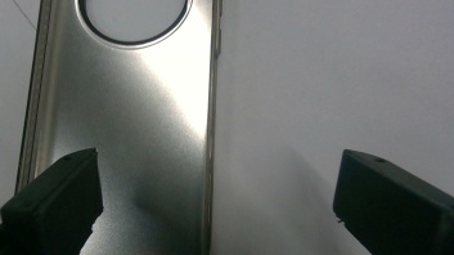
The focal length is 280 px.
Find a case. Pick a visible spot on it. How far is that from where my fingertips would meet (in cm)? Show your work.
Where the fingertips would meet: pixel (213, 170), depth ≈ 11.2 cm
Case: pixel (131, 143), depth ≈ 11.9 cm
Forward = object depth - fingertip depth = 11.9 - 11.2 = 0.7 cm
Right of the fingertips ≈ -3.4 cm
Down from the fingertips ≈ -1.1 cm
Straight-line distance = √(forward² + right² + down²) = √(0.7² + (-3.4)² + (-1.1)²) = 3.6 cm
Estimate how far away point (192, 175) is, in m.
0.115
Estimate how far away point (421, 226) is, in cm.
6.0
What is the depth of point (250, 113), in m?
0.118
